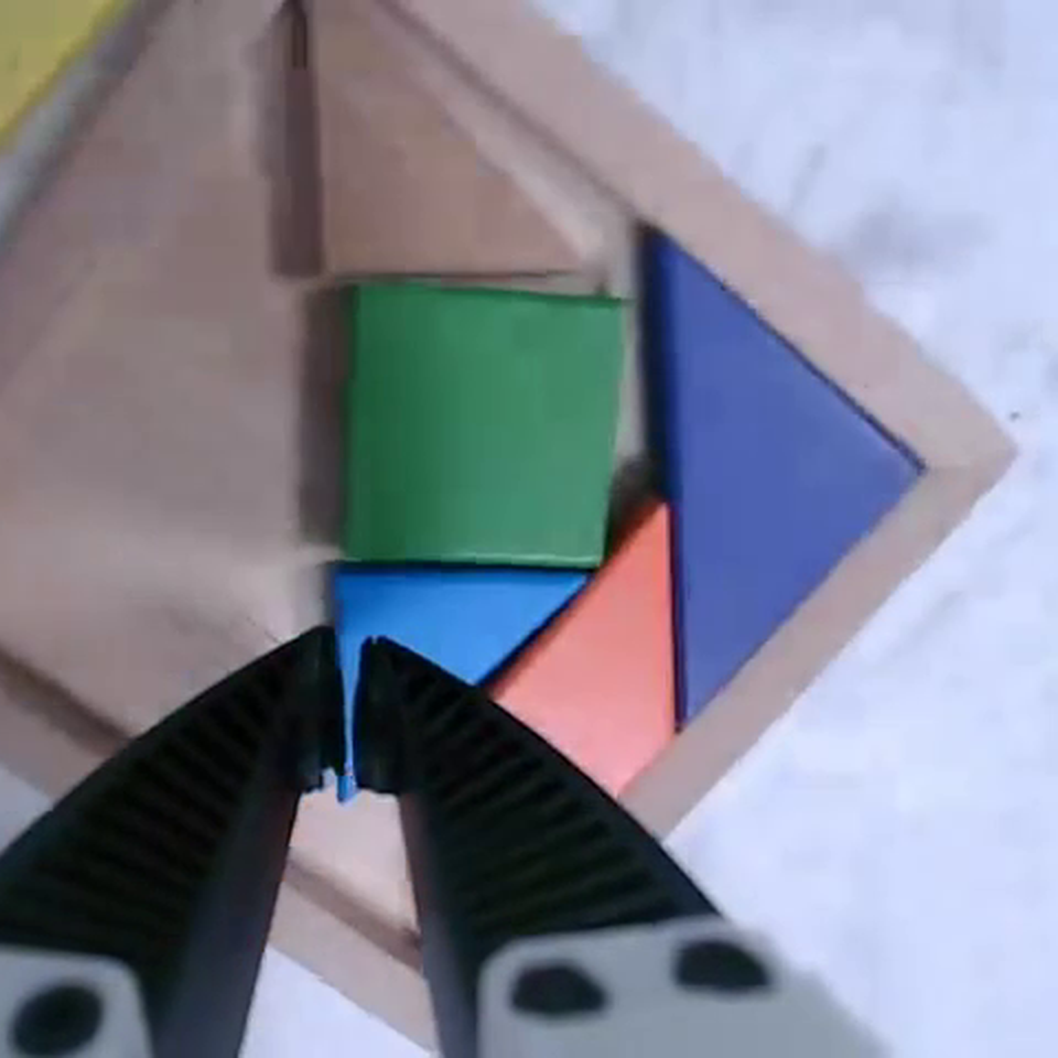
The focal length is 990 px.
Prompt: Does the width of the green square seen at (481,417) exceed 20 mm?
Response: yep

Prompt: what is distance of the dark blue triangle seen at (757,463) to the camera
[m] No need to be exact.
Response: 0.13 m

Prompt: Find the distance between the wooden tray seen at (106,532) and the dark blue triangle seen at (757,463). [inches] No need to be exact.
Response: 3 in

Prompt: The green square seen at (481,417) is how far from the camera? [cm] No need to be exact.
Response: 13 cm

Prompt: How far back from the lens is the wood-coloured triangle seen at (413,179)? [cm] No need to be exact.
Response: 13 cm

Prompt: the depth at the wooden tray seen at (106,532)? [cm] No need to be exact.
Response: 14 cm

